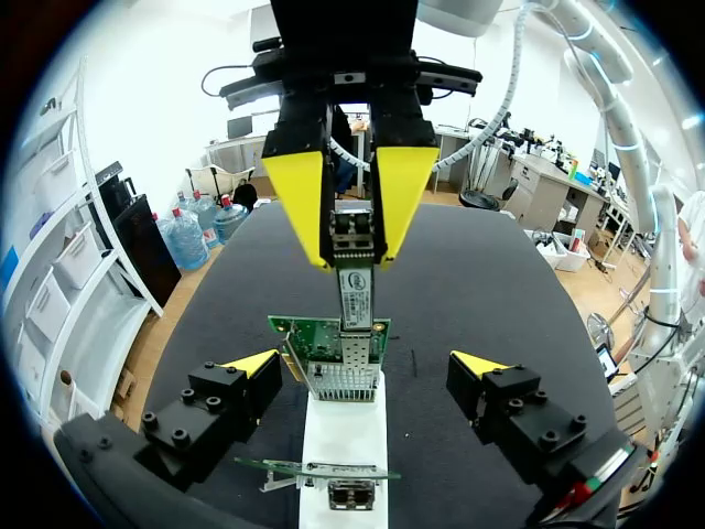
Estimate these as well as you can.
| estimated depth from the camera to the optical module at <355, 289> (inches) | 4.1 |
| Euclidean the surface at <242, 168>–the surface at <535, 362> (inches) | 137.7 |
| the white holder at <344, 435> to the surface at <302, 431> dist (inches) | 1.7 |
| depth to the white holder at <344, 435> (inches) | 7.1 |
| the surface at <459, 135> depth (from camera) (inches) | 75.8 |
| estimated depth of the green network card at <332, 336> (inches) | 5.0 |
